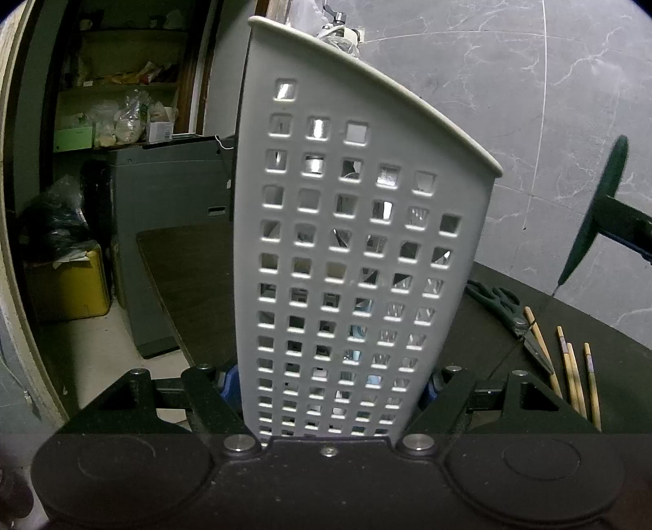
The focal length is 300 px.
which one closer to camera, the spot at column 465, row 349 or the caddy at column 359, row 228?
caddy at column 359, row 228

